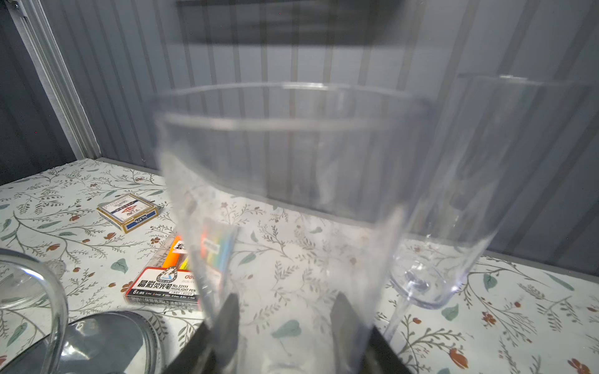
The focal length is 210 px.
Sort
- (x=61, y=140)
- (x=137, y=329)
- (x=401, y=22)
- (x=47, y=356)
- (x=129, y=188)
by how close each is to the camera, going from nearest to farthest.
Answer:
(x=47, y=356) < (x=137, y=329) < (x=401, y=22) < (x=129, y=188) < (x=61, y=140)

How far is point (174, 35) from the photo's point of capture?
41.0 centimetres

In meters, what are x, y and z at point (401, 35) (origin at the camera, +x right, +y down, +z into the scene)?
(0.155, -0.190, 0.288)

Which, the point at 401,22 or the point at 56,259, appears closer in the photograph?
the point at 401,22

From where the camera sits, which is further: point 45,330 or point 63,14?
point 63,14

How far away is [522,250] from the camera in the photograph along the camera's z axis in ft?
1.148

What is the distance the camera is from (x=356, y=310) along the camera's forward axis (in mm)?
246

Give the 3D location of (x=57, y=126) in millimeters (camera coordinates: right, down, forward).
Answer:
(-651, -148, 590)

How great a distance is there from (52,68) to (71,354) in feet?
2.271

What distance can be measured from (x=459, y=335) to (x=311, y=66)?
1.274 feet

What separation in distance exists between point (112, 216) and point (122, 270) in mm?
118

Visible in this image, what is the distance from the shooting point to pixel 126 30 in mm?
444

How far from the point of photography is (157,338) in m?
0.215

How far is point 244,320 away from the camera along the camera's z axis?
0.368 feet

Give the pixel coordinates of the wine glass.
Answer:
(292, 181)

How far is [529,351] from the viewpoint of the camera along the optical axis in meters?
0.223

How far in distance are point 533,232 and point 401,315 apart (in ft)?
0.923

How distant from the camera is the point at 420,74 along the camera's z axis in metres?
0.299
